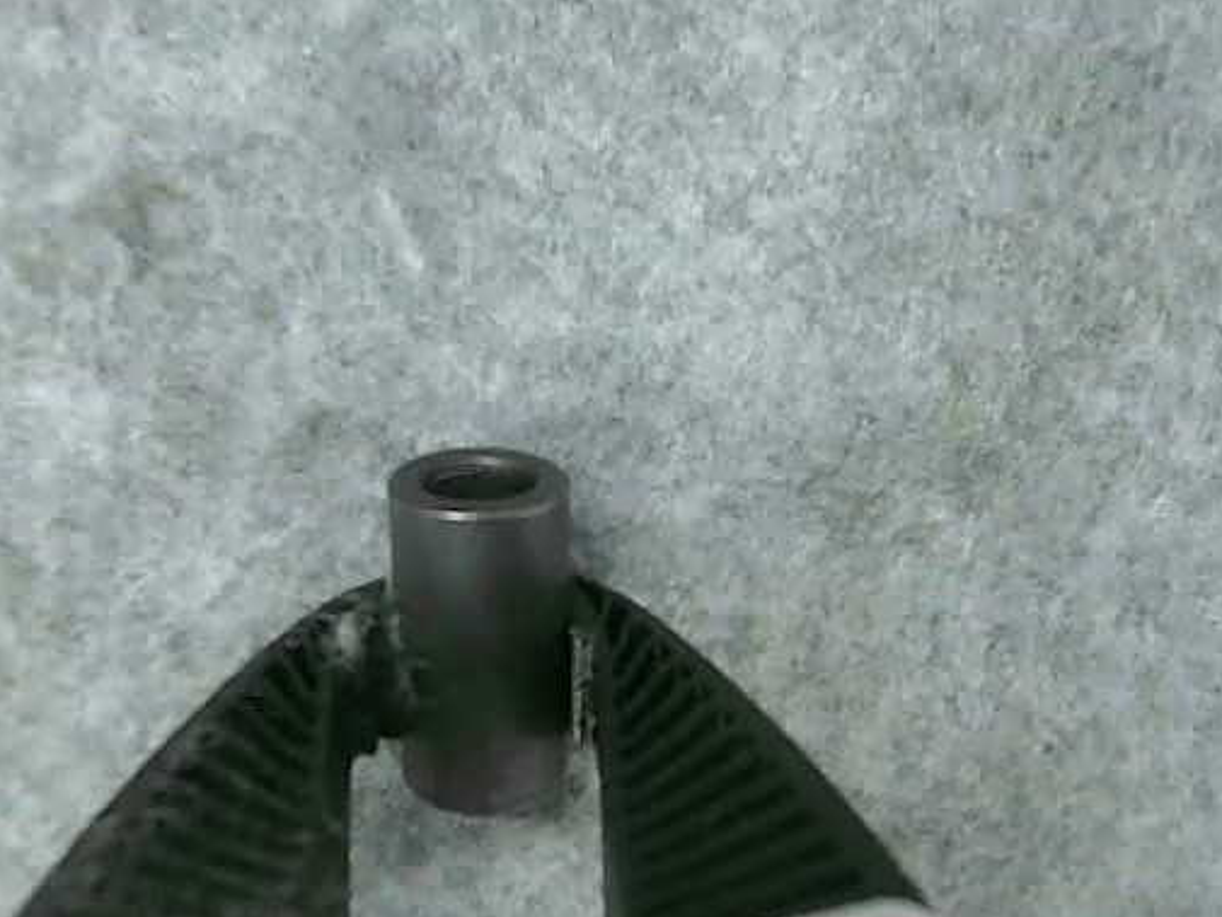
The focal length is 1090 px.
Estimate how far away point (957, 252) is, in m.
0.14
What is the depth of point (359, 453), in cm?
12.2
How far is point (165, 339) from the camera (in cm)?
11.7
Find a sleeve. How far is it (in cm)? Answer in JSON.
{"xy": [482, 564], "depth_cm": 10.6}
